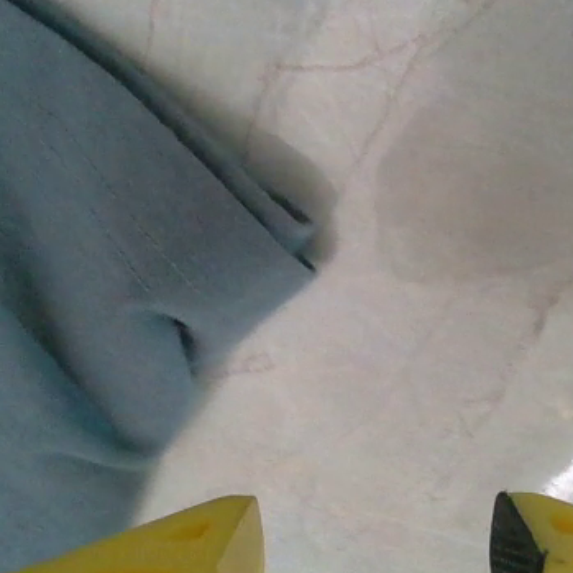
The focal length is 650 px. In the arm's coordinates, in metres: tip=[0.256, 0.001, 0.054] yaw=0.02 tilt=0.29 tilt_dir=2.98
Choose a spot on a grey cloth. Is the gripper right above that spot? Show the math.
Grey cloth: pixel (63, 250)
Spot straight below the gripper: (436, 370)
Gap right in the image ≈ -0.085 m
Gap up in the image ≈ 0.020 m
Image right, in the arm's axes = (cos(yaw), sin(yaw)) = (cos(0.02), sin(0.02)) = (1.000, 0.020)
Image up, in the arm's axes = (-sin(yaw), cos(yaw)) = (-0.020, 1.000)
Move = gap right · image right + gap up · image up = -0.085 · (1.000, 0.020) + 0.020 · (-0.020, 1.000) = (-0.085, 0.018) m
Target = tip + move = (0.256, 0.001) + (-0.085, 0.018) = (0.171, 0.019) m
Distance to move = √((-0.085)² + 0.018²) = 0.087 m
Lined up (within 0.02 m)? 0.087 ≥ 0.02, so no
